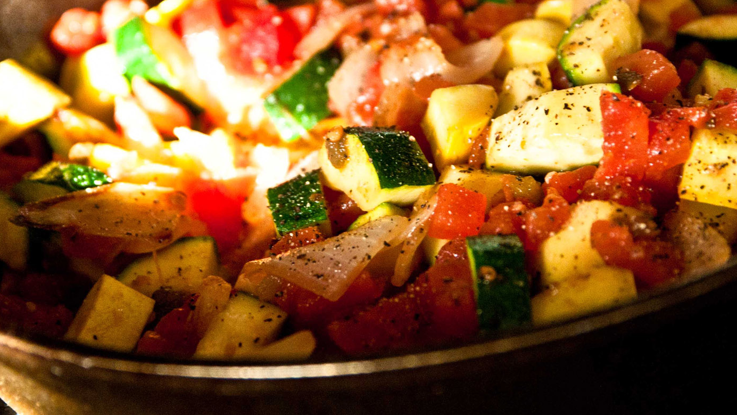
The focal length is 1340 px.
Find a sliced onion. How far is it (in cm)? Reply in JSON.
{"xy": [330, 259], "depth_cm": 27.3}
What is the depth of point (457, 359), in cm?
21.4
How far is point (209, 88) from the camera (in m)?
0.349
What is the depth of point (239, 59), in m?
0.351
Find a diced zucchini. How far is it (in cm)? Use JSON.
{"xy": [549, 132], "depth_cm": 27.9}
